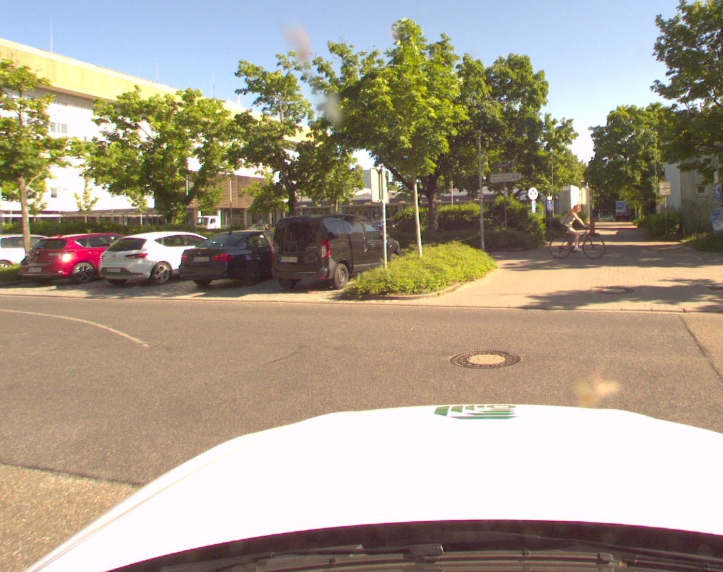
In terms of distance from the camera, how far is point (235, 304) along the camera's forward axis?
1170 cm

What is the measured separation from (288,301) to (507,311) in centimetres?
499

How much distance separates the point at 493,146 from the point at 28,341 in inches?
637

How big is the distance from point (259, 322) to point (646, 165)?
4308 centimetres

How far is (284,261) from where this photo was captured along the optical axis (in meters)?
12.6

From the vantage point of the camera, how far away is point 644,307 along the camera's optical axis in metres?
8.01

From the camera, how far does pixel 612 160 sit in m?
43.3

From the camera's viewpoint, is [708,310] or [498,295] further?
[498,295]

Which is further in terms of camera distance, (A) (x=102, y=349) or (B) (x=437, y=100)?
(B) (x=437, y=100)

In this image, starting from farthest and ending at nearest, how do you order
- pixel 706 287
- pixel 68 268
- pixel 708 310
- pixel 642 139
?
pixel 642 139 > pixel 68 268 > pixel 706 287 > pixel 708 310

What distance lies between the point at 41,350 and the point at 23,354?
181 mm

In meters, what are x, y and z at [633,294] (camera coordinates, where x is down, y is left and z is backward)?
(0.22, -5.27, -9.00)

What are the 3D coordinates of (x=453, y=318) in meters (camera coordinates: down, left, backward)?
(0.52, -1.53, -8.19)

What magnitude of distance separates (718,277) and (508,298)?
5134mm

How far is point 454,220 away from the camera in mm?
23045

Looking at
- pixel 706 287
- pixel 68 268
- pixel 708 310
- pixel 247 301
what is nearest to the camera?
pixel 708 310

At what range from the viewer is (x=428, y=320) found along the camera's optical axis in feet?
26.6

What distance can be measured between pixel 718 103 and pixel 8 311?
25.0 metres

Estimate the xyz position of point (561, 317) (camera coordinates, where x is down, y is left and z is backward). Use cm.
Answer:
(52, -317, -760)

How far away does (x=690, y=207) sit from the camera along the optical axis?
2634cm

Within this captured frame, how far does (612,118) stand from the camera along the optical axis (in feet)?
143

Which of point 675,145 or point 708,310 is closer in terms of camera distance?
point 708,310

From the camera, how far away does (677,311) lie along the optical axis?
7671 mm
